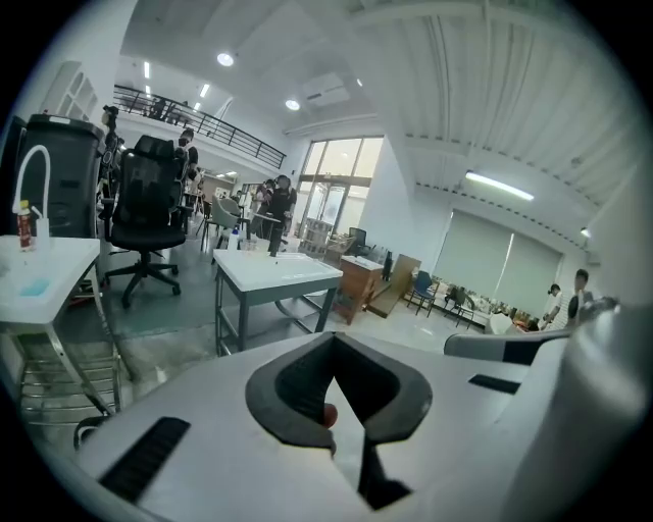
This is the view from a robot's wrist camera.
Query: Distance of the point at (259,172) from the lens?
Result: 5635 mm
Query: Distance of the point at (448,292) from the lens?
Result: 3217 mm
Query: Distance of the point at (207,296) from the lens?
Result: 1009 mm
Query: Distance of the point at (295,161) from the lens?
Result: 5946 mm
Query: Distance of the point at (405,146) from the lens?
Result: 1927 mm
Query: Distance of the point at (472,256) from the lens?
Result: 2969 mm
